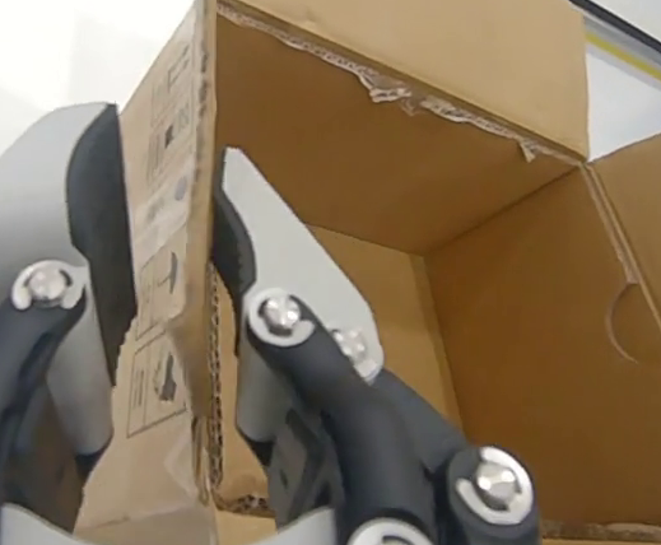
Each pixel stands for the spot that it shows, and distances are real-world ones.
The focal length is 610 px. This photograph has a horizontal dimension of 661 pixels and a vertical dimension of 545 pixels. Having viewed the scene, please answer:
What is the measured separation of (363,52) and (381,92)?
32mm

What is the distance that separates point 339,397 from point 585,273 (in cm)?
37.6

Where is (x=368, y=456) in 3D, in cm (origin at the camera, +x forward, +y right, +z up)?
(8.1, 0.4, -2.2)

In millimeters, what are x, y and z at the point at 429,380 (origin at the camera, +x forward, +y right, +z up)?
(478, 67, -73)

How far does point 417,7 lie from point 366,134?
79mm

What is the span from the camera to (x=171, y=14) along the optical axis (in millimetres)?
505

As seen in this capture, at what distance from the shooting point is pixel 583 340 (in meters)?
0.429

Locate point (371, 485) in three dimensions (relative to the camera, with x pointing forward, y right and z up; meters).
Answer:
(0.078, 0.004, -0.024)

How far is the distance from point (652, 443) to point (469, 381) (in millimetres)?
125

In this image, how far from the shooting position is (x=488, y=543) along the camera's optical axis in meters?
0.080

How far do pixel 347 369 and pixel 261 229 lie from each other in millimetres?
33

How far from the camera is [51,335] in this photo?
0.086 meters

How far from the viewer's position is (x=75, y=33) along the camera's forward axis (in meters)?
0.427

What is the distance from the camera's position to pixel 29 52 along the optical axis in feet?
1.287

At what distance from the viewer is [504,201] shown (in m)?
0.474

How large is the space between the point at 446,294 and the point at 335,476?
440 mm

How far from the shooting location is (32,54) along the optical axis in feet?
1.289

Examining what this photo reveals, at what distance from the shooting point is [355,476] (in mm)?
80
